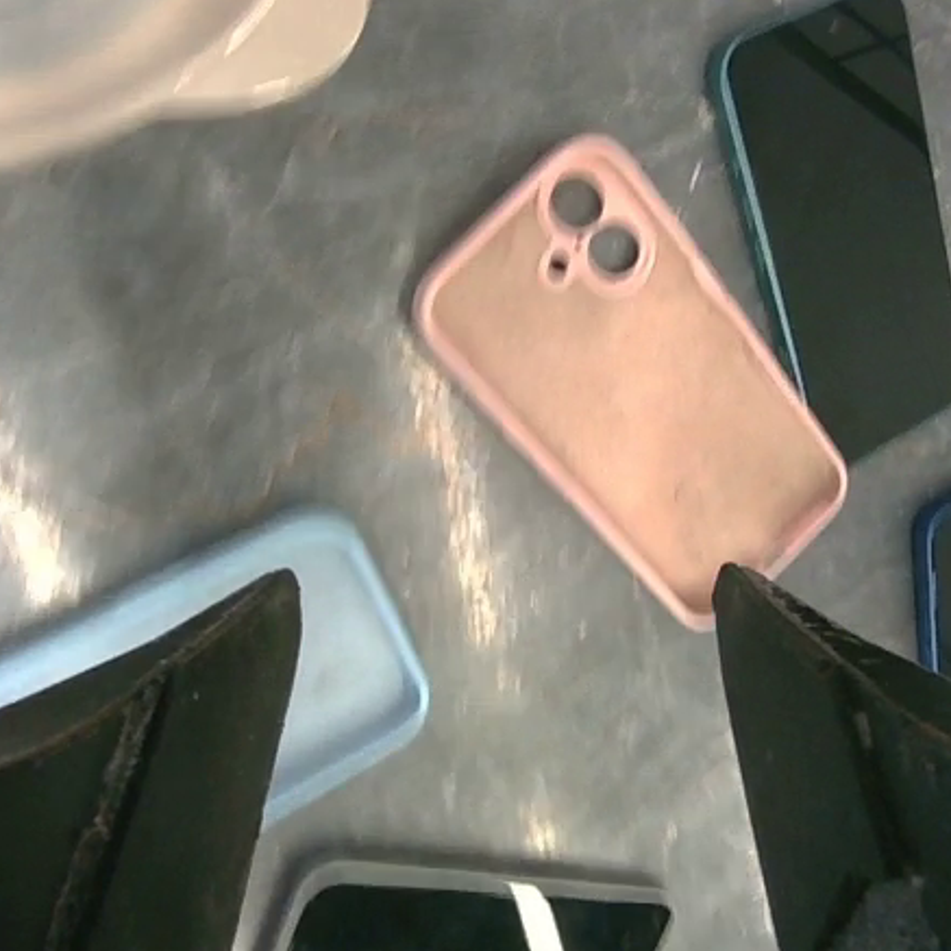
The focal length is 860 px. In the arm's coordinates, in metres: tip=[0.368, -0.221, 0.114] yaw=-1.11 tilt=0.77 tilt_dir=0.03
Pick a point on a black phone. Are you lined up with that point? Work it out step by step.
Black phone: pixel (814, 90)
Spot straight below the gripper: (374, 480)
Offset right in the image ≈ 0.138 m
Offset up in the image ≈ 0.114 m
Image right, in the arm's axes = (cos(yaw), sin(yaw)) = (cos(-1.11), sin(-1.11)) = (0.445, -0.896)
Image up, in the arm's axes = (-sin(yaw), cos(yaw)) = (0.896, 0.445)
Move = offset right × image right + offset up × image up = 0.138 × (0.445, -0.896) + 0.114 × (0.896, 0.445) = (0.164, -0.073) m
Goal = tip + move = (0.368, -0.221) + (0.164, -0.073) = (0.532, -0.294) m
Distance to move = √(0.164² + (-0.073)²) = 0.180 m
Lined up (within 0.02 m)? 0.180 ≥ 0.02, so no
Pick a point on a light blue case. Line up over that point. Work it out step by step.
Light blue case: pixel (360, 699)
Spot straight below the gripper: (374, 480)
Offset right in the image ≈ -0.007 m
Offset up in the image ≈ -0.067 m
Image right, in the arm's axes = (cos(yaw), sin(yaw)) = (cos(-1.11), sin(-1.11)) = (0.445, -0.896)
Image up, in the arm's axes = (-sin(yaw), cos(yaw)) = (0.896, 0.445)
Move = offset right × image right + offset up × image up = -0.007 × (0.445, -0.896) + (-0.067) × (0.896, 0.445) = (-0.063, -0.024) m
Goal = tip + move = (0.368, -0.221) + (-0.063, -0.024) = (0.305, -0.245) m
Distance to move = √((-0.063)² + (-0.024)²) = 0.067 m
Lined up to begin with (within 0.02 m)? 0.067 ≥ 0.02, so no
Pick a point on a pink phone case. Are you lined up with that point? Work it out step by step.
Pink phone case: pixel (636, 384)
Spot straight below the gripper: (374, 480)
Offset right in the image ≈ 0.084 m
Offset up in the image ≈ 0.024 m
Image right, in the arm's axes = (cos(yaw), sin(yaw)) = (cos(-1.11), sin(-1.11)) = (0.445, -0.896)
Image up, in the arm's axes = (-sin(yaw), cos(yaw)) = (0.896, 0.445)
Move = offset right × image right + offset up × image up = 0.084 × (0.445, -0.896) + 0.024 × (0.896, 0.445) = (0.059, -0.065) m
Goal = tip + move = (0.368, -0.221) + (0.059, -0.065) = (0.427, -0.286) m
Distance to move = √(0.059² + (-0.065)²) = 0.088 m
Lined up (within 0.02 m)? 0.088 ≥ 0.02, so no
